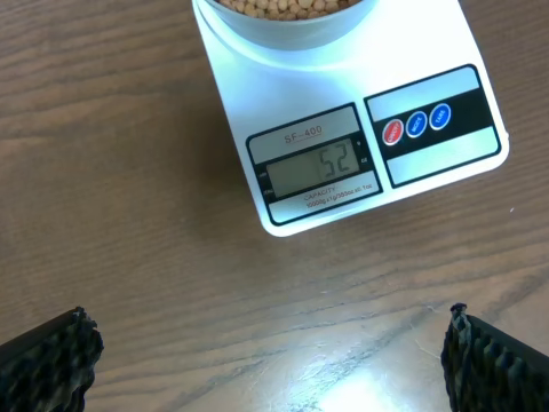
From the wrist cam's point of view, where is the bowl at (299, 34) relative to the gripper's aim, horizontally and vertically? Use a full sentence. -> To center the bowl on the tool axis, the gripper moves 1.4 centimetres to the right and 6.8 centimetres up.
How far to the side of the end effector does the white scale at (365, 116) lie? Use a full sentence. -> The left-right offset of the white scale with respect to the end effector is 5.4 centimetres to the right.
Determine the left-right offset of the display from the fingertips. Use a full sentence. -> Centering the tool tip on the display calls for a sideways translation of 2.9 centimetres to the right.
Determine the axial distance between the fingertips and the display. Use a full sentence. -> For the fingertips to be even with the display, the arm must advance 13.5 centimetres.
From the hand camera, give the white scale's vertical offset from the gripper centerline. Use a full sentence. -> Viewed through the wrist-mounted camera, the white scale is displaced vertically from the gripper's boresight by 2.5 centimetres up.
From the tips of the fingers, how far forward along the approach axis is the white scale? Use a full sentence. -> Only counting the approach direction, the white scale is forward of the fingertip plane by 14.7 centimetres.
